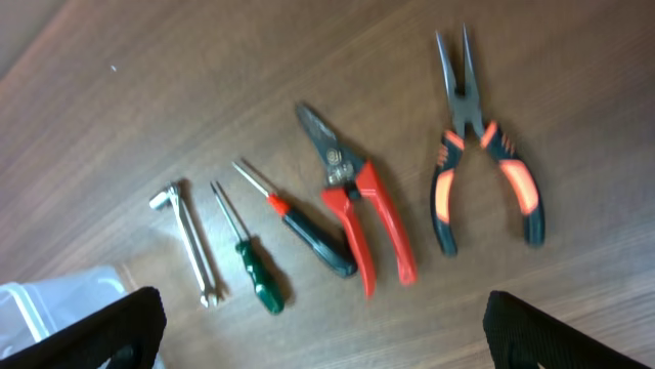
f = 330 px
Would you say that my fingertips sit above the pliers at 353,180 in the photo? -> No.
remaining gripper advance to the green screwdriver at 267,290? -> About 6.2 inches.
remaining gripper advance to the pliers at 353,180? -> About 6.8 inches.
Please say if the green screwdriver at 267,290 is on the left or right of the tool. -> Left.
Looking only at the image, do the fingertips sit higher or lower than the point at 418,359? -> Higher.
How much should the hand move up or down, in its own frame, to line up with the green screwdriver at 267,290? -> 5.4 inches down.
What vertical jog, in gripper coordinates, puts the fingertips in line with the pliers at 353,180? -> 1.5 inches down.
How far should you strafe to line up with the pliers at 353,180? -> 0.9 inches right.
